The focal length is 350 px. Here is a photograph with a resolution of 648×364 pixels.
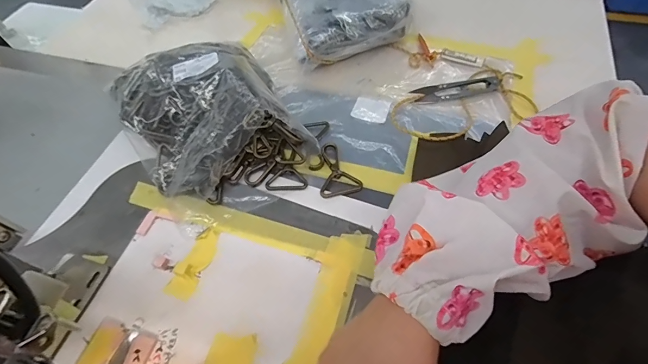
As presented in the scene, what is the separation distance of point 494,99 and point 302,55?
0.234m

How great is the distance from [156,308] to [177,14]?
46.7 cm

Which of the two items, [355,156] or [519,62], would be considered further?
[519,62]

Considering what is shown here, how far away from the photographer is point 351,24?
0.423 meters

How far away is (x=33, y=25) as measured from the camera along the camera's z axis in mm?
766

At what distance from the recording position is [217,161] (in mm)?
369

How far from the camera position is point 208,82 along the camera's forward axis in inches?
14.56

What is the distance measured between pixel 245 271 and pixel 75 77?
38.3 cm

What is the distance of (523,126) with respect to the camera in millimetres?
239

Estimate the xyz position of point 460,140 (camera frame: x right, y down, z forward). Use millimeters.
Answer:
(139, -42, 353)

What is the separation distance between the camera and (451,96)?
413 millimetres

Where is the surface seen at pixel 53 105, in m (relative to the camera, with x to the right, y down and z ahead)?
(-0.346, -0.099, 0.462)

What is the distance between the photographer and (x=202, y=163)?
366mm

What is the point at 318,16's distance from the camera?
1.397 feet

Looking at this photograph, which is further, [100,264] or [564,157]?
[100,264]

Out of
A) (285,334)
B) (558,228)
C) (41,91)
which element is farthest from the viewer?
(41,91)

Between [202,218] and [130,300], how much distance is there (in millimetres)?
90

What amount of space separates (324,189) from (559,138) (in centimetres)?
20.3

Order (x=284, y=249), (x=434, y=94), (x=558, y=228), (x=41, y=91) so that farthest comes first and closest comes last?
(x=41, y=91) > (x=434, y=94) > (x=284, y=249) > (x=558, y=228)

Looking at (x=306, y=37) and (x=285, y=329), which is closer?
(x=285, y=329)

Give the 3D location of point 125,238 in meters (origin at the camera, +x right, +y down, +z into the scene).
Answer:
(-0.190, 0.054, 0.345)

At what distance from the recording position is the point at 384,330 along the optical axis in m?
0.195

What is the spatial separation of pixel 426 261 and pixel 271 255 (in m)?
0.163
